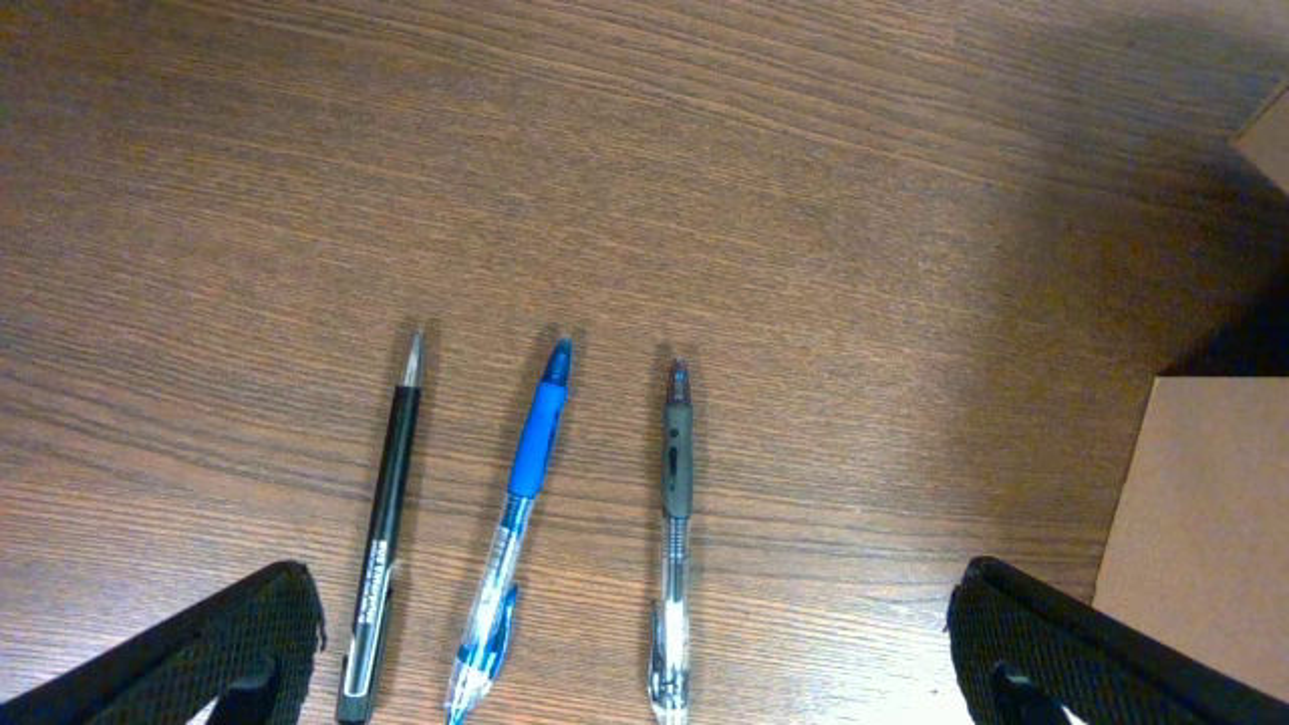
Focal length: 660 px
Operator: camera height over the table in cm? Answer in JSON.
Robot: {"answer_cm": 24.1}
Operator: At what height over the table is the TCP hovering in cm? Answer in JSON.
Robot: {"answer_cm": 14.5}
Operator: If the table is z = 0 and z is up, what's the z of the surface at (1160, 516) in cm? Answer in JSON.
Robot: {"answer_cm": 2.1}
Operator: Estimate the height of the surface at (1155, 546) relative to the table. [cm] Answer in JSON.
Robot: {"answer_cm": 2.5}
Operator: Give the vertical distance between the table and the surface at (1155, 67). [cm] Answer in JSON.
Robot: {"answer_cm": 0.0}
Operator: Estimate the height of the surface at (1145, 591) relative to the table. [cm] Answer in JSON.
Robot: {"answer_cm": 2.4}
